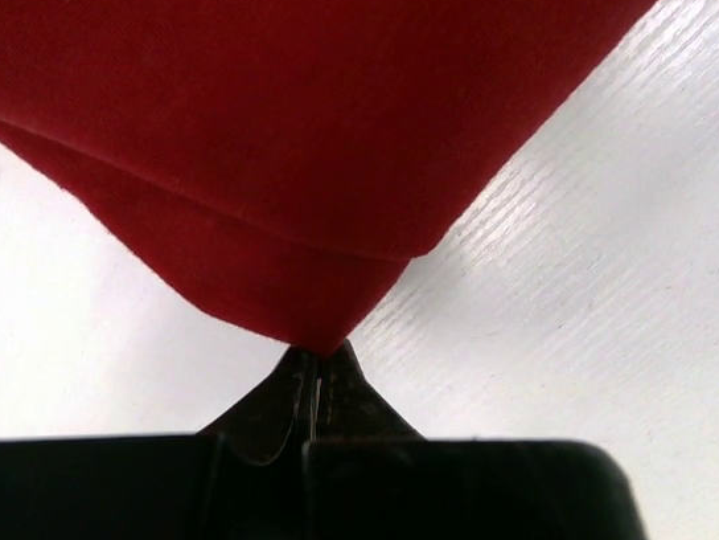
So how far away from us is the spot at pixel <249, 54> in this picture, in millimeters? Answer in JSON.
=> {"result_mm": 107}
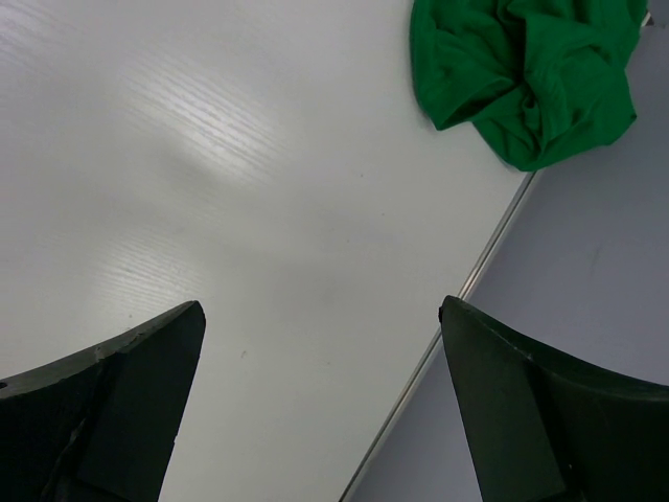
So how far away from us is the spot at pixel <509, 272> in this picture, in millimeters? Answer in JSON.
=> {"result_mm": 452}
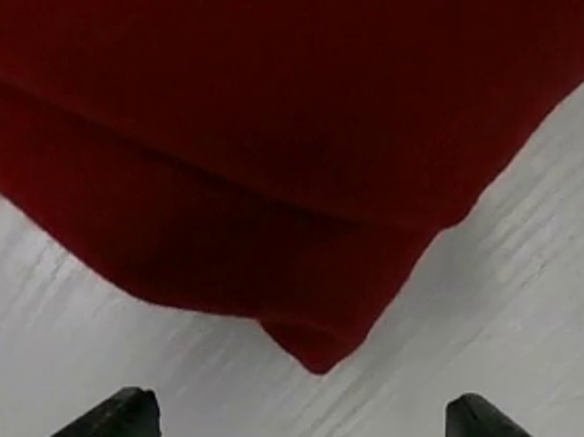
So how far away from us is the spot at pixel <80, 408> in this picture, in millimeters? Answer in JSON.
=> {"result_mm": 179}
